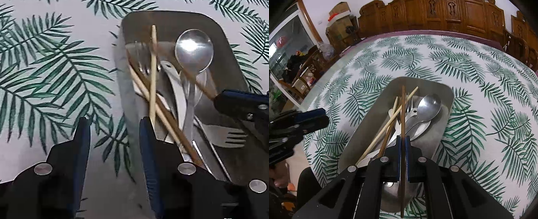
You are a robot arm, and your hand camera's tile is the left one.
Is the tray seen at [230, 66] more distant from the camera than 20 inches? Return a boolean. false
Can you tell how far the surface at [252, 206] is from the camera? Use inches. 2.8 inches
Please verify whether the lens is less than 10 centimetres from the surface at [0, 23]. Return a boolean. false
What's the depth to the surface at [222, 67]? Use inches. 10.2 inches
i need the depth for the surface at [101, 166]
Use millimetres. 219 millimetres
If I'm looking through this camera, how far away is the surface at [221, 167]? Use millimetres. 233 millimetres
